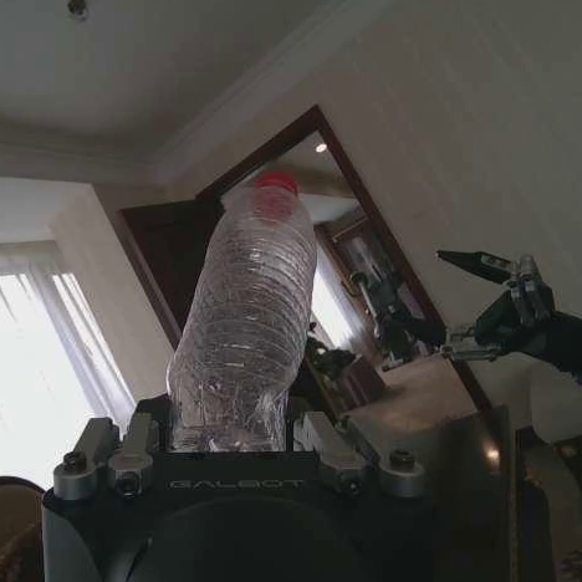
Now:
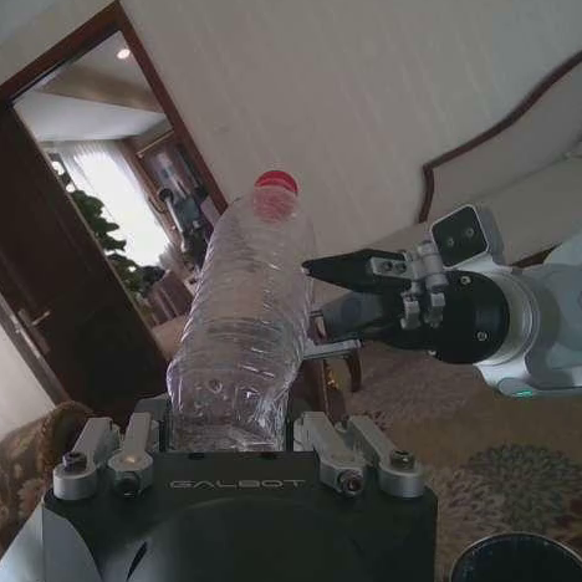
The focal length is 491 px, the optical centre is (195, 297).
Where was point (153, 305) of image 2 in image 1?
[341, 389]
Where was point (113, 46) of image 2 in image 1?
[312, 143]
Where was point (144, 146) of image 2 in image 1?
[340, 231]
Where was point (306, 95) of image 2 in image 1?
[517, 174]
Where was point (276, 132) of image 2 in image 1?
[481, 214]
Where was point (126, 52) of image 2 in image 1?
[323, 147]
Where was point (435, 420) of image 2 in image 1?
out of view
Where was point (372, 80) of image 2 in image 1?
out of view
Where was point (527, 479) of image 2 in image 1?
out of view
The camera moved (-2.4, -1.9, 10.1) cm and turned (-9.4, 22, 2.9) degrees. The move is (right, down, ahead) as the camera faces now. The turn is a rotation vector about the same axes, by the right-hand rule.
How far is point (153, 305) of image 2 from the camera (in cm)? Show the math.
Same point in image 1: (341, 389)
Lens distortion: small
Corrected for the turn = (341, 389) rotated by (9.4, -22, -2.9) degrees = (149, 302)
Shift in x = 149 − 153 = -4 px, too small to triangulate
Depth by eye ≈ 411.5 cm
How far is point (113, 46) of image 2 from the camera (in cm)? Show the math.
Same point in image 1: (312, 143)
Lens distortion: small
Corrected for the turn = (312, 143) rotated by (9.4, -22, -2.9) degrees = (111, 50)
Shift in y = 50 − 46 = 4 px, too small to triangulate
Depth by eye ≈ 259.9 cm
